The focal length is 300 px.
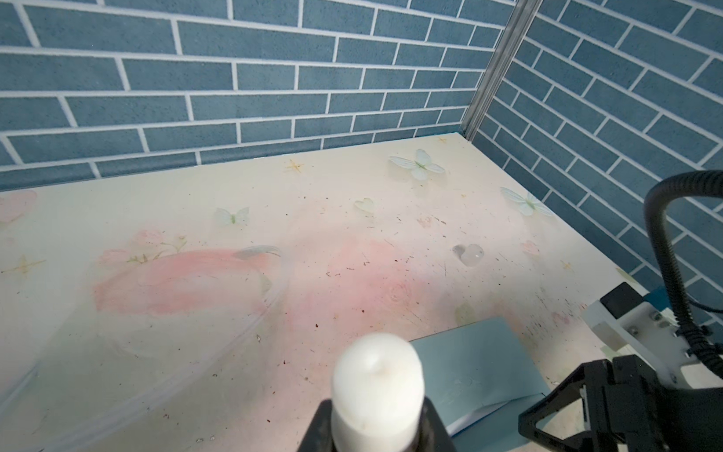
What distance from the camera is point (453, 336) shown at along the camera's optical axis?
1.155 ft

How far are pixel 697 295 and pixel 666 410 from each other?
1.720 feet

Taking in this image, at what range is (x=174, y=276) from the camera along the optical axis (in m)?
0.332

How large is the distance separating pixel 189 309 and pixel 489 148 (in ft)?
2.436

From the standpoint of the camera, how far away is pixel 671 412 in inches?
6.55

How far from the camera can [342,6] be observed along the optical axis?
448mm

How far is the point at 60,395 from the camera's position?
241 mm

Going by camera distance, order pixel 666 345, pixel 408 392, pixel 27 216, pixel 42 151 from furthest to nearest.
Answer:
pixel 42 151 → pixel 27 216 → pixel 666 345 → pixel 408 392

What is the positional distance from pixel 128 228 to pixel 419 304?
1.182 ft

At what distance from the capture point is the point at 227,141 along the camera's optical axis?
493mm

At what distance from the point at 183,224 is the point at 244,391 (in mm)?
214

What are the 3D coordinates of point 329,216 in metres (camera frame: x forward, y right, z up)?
(0.447, -0.047, 0.010)

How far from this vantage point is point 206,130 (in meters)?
0.463

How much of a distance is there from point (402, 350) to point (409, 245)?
14.72 inches

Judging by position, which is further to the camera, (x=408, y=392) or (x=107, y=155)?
(x=107, y=155)

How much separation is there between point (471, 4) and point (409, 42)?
5.62 inches

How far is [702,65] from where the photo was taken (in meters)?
0.445

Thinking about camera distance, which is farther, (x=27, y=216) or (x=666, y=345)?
(x=27, y=216)

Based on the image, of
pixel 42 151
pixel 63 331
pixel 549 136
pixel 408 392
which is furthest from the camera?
pixel 549 136

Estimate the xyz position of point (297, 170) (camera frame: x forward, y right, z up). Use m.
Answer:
(0.505, -0.106, 0.084)

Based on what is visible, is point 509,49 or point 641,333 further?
point 509,49

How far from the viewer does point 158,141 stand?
1.440 ft

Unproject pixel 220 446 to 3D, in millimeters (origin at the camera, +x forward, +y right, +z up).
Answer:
(238, -114, -168)
